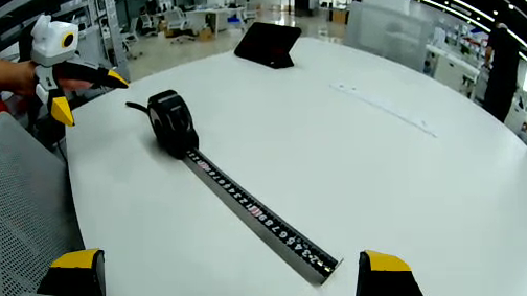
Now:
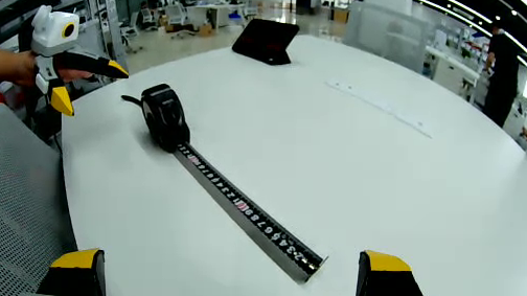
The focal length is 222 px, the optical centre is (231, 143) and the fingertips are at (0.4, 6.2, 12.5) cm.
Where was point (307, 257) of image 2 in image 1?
[322, 260]
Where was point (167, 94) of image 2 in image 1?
[175, 100]
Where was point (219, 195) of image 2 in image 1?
[231, 200]
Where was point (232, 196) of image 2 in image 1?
[245, 201]
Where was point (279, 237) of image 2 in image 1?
[294, 242]
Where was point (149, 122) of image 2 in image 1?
[156, 129]
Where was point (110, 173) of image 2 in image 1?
[116, 180]
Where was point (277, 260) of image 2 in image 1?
[292, 264]
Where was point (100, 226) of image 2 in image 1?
[106, 232]
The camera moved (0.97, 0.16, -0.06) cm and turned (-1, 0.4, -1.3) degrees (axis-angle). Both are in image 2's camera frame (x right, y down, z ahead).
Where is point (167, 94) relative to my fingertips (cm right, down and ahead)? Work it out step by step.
In image 1: (175, 100)
Lens distortion: small
Without the rotation = (175, 100) rotated by (1, -0.4, 1.3) degrees = (174, 95)
Parallax in x = 174 - 167 = 7 px, too small to triangulate
Depth by eye ~ 29.0 cm
Right of the camera ~ -8.8 cm
Down from the camera ~ -6.7 cm
Offset = (right, down, depth) - fingertips = (-8.8, -6.7, 29.0) - (0.4, 6.2, 12.5) = (-9.2, -12.9, 16.5) cm
Between the fingers? no
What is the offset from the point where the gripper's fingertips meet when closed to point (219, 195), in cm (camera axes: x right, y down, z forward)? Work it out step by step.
In image 1: (231, 200)
Lens distortion: small
Without the rotation = (231, 200) rotated by (1, -0.4, 1.3) degrees = (228, 196)
Parallax in x = 228 - 219 = 9 px, too small to triangulate
Depth by eye ~ 24.2 cm
Right of the camera = (x - centre x) * depth / focal length = (219 - 231) * 24.2 / 222 = -1.3 cm
Down from the camera = (y - centre y) * depth / focal length = (195 - 143) * 24.2 / 222 = 5.7 cm
Offset = (right, down, depth) - fingertips = (-1.3, 5.7, 24.2) - (0.4, 6.2, 12.5) = (-1.7, -0.5, 11.7) cm
Between the fingers? no
